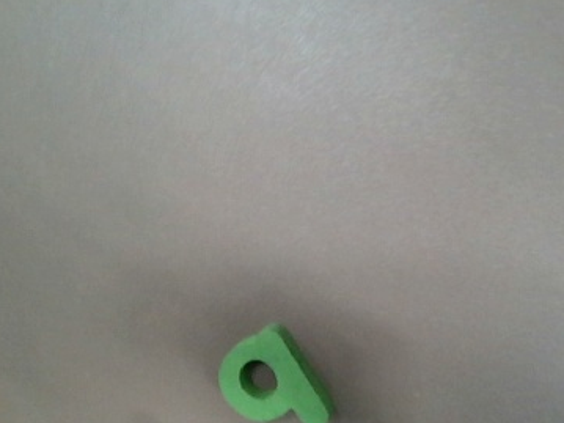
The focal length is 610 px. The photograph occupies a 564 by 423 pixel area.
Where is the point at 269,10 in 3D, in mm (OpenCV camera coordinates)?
(-3, -57, 175)

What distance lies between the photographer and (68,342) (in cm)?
19.0

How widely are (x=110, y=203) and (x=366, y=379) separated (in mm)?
93

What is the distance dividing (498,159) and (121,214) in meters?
0.111

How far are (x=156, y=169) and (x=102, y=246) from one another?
0.029 metres

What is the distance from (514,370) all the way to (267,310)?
0.073 metres

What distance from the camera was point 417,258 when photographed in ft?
0.564

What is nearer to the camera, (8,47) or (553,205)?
(553,205)

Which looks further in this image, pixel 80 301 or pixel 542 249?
pixel 80 301

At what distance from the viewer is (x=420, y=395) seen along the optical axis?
173 mm

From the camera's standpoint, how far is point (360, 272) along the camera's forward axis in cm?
17.5

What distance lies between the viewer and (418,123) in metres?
0.170

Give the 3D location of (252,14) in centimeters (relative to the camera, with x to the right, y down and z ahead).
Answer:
(-0.8, -5.6, 17.6)

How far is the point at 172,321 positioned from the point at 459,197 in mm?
92

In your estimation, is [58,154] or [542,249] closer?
[542,249]

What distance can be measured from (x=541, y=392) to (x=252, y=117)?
0.115m

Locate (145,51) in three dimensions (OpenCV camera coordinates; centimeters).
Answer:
(-4.0, -4.7, 18.2)

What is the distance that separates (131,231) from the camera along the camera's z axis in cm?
18.5

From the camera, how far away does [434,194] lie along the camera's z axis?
170 mm

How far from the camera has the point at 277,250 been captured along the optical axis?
0.585 feet

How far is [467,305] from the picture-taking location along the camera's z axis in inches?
6.70
